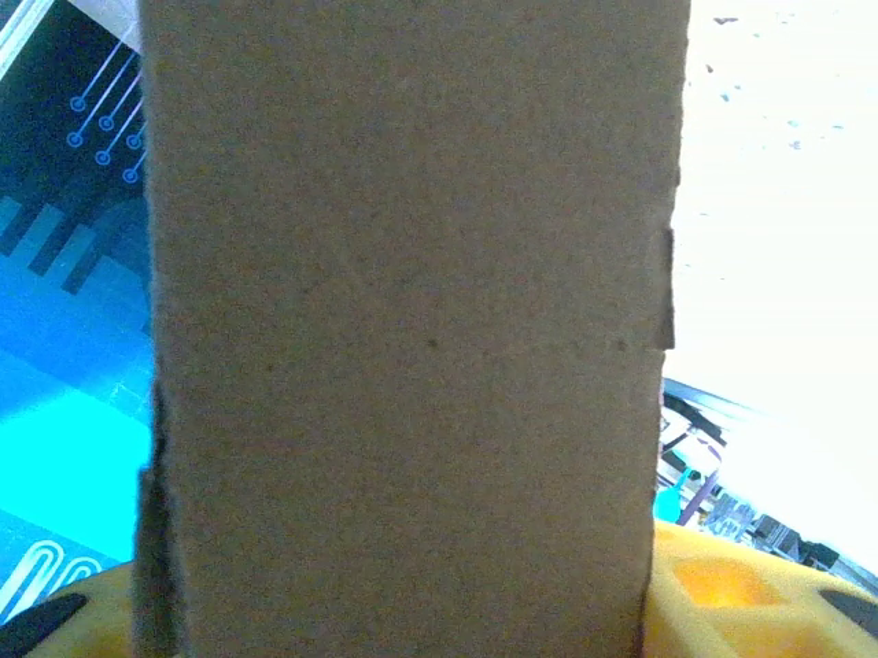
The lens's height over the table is 7.2 centimeters.
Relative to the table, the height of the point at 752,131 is 0.0 centimeters.
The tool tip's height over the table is 9.7 centimeters.
